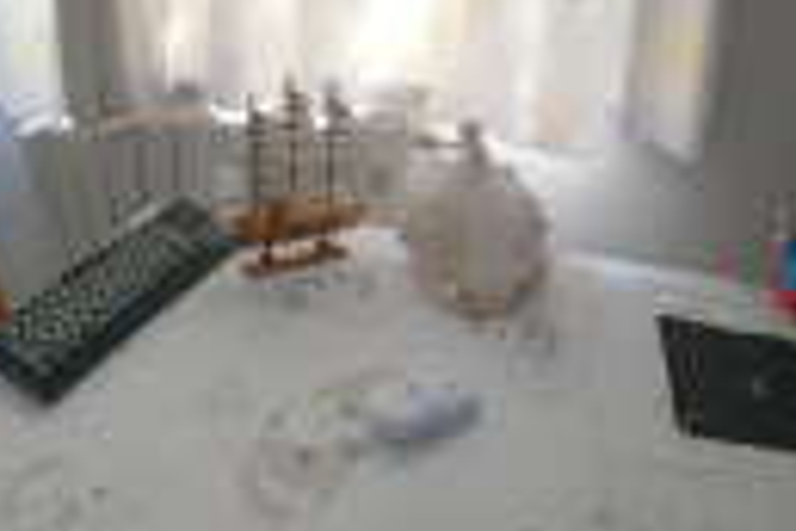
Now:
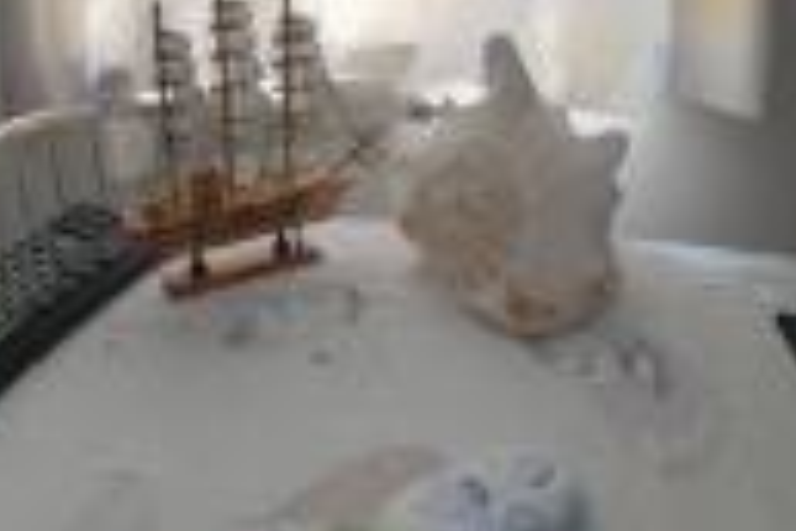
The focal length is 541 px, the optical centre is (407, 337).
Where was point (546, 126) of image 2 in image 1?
[492, 184]
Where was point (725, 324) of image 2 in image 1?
[613, 318]
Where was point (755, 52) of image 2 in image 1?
[696, 108]
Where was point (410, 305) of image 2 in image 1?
[401, 290]
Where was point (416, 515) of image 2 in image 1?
[385, 396]
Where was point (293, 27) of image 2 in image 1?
[335, 106]
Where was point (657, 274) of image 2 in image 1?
[576, 280]
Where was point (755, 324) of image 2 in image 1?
[640, 320]
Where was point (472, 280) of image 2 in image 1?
[439, 278]
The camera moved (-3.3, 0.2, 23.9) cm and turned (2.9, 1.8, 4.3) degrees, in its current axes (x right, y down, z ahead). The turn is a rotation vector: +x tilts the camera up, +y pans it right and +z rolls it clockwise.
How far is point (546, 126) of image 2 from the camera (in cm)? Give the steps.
In image 1: (492, 184)
Lens distortion: too large to triangulate
Depth ≈ 34.1 cm
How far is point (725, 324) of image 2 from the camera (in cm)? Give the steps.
In image 1: (613, 318)
Lens distortion: too large to triangulate
Depth ≈ 38.6 cm
